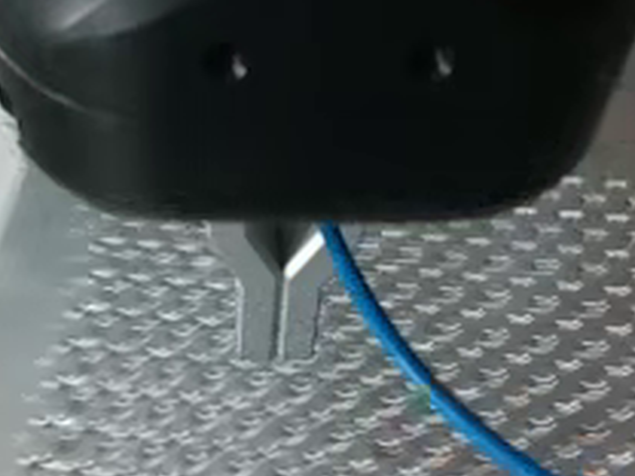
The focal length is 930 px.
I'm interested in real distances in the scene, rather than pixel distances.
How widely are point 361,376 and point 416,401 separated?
26 mm

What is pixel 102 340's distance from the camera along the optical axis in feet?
1.426

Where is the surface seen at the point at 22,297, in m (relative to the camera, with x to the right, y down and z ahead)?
(-0.148, 0.030, 0.452)

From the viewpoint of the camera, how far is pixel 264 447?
1.302 feet

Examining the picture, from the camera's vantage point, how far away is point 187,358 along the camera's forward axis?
0.425m

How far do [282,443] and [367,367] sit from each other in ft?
0.172

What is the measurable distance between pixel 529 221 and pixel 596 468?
124 mm

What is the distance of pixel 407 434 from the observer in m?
0.397

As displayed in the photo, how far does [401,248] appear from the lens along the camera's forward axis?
1.481 feet

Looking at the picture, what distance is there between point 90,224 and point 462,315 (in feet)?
0.636

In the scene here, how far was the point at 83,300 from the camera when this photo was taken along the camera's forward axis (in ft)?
1.472

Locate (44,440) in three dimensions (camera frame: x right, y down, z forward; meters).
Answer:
(-0.124, 0.092, 0.407)

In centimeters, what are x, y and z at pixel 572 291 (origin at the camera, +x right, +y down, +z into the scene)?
(11.3, 2.4, 43.3)

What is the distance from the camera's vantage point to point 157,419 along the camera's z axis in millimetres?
409

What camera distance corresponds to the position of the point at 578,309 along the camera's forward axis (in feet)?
1.400

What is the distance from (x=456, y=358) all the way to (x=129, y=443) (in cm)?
14.9

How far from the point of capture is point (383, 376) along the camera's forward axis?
0.413 metres
